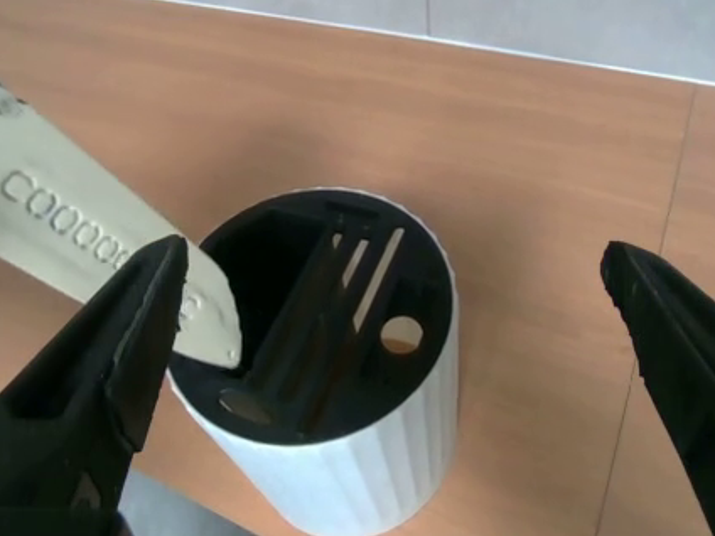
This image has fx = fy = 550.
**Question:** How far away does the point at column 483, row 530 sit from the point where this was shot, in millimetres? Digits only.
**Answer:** 392

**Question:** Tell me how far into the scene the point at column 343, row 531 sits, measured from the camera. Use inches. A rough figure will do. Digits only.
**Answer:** 15

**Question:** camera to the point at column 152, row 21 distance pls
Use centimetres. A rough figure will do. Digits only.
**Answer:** 89

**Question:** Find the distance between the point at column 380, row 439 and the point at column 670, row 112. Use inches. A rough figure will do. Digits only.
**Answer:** 22

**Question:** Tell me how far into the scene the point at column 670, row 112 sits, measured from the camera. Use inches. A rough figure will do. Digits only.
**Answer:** 24

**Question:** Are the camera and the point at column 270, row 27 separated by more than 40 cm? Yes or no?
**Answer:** Yes.

